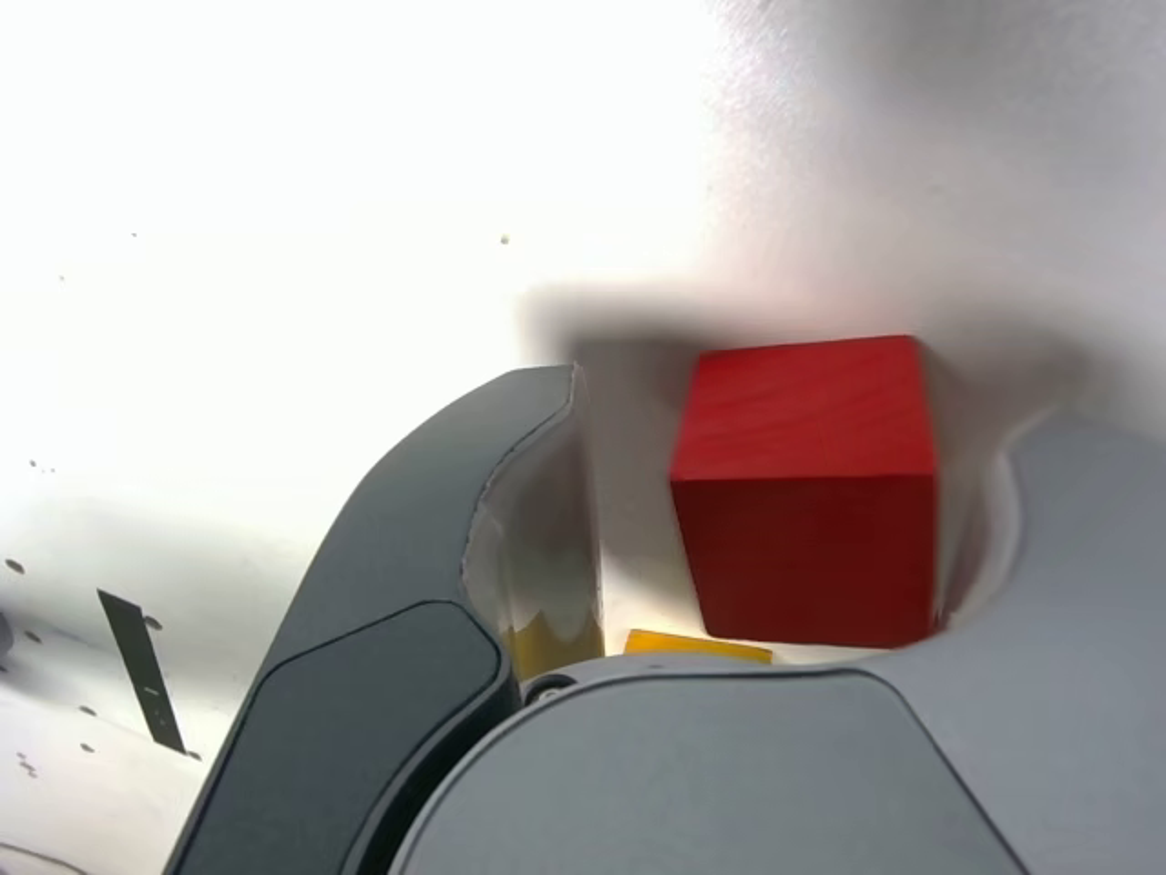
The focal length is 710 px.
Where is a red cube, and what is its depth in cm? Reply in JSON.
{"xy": [813, 489], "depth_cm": 10.9}
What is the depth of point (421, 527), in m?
0.085
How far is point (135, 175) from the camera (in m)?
0.157
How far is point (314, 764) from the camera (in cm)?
6.2
